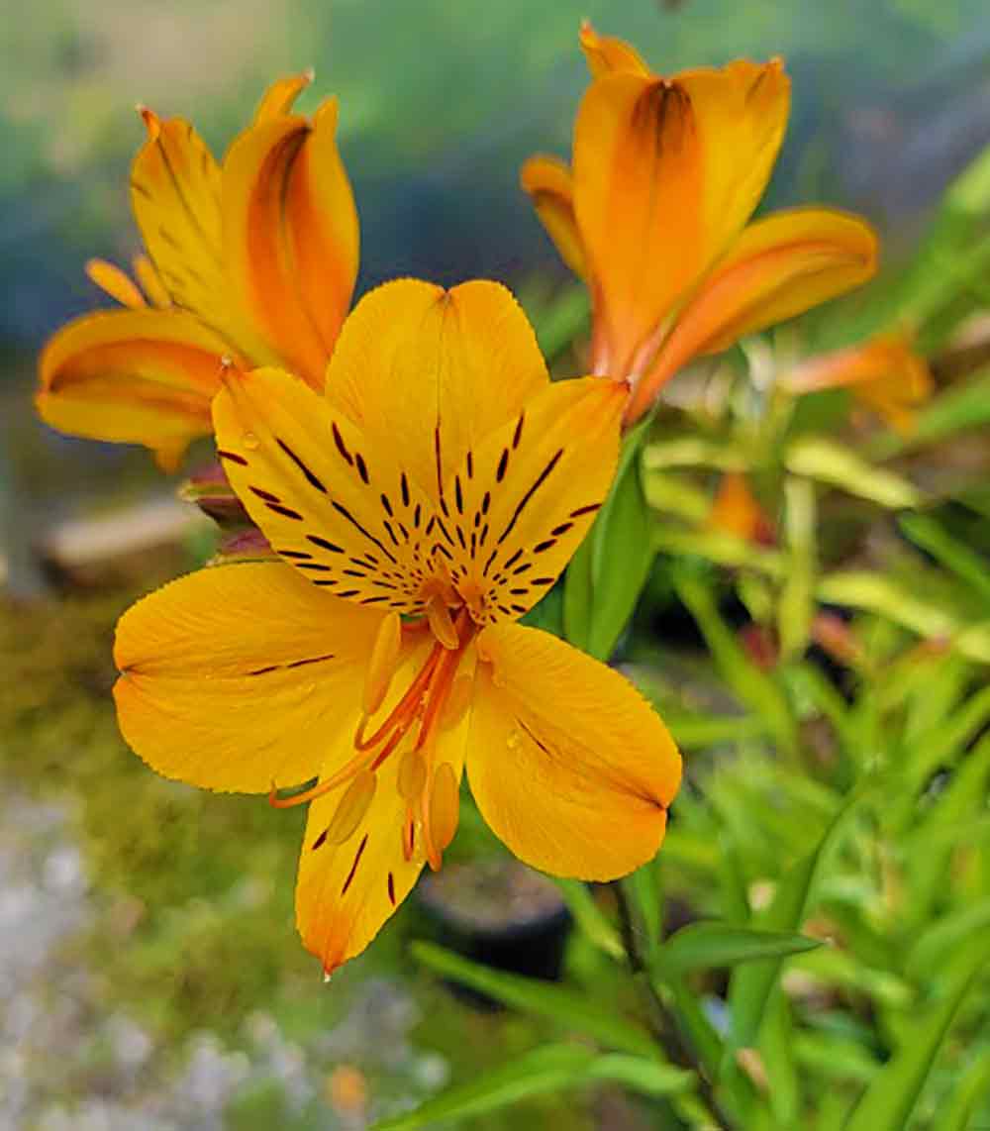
how wide would u say the alstroemeria flower at (x=404, y=613) is
1) 0.185 m
2) 0.096 m
3) 0.050 m
Answer: 3) 0.050 m
Determine whether the yellow petal with orange stripe at (x=566, y=757) is narrower than 0.04 m.
1) No
2) Yes
Answer: 2) Yes
For the orange streaked petal at (x=368, y=857) and the green leaf at (x=785, y=921), whose distance to the camera is larger?
1) the green leaf
2) the orange streaked petal
Answer: 1) the green leaf
